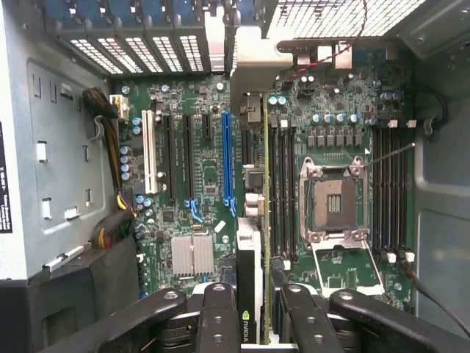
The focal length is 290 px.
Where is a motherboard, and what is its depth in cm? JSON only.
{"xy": [335, 120], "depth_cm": 31.0}
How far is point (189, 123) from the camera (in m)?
0.30
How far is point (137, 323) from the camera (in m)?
0.08
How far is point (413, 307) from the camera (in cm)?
32.6
